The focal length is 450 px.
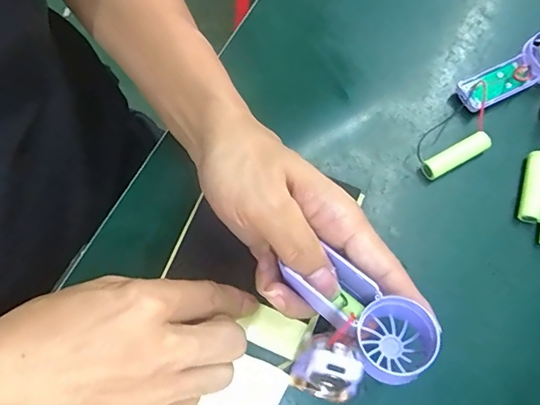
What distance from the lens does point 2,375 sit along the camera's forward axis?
214 millimetres

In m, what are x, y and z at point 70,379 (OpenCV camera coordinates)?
(-0.096, 0.086, 0.216)

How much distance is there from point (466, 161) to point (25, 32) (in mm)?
305

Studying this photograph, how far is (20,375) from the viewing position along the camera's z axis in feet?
0.71

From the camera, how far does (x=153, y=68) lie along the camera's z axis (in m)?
0.30

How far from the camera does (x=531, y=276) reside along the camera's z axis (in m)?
0.32

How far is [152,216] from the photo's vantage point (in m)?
0.34

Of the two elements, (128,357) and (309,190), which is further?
(309,190)

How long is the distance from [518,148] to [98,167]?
13.15 inches

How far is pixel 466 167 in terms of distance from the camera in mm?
336

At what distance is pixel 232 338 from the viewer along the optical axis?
24.9 cm

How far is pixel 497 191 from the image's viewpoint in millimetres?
334

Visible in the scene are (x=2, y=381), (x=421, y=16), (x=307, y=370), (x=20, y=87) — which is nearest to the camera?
(x=2, y=381)

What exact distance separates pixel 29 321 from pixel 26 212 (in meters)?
0.12

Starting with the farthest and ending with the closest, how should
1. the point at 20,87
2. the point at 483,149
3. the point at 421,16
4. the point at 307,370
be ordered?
the point at 421,16 > the point at 483,149 > the point at 20,87 > the point at 307,370

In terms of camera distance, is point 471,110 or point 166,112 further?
point 471,110

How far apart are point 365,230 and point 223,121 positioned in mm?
102

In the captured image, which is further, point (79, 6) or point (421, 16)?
point (421, 16)

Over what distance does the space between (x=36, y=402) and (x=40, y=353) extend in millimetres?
23

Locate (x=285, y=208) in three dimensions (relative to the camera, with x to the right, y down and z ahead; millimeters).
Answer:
(8, 3, 236)

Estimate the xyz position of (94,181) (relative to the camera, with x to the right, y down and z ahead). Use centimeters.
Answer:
(-14.7, -1.7, 37.5)

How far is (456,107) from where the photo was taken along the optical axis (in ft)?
1.15

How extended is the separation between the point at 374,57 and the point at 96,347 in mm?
291
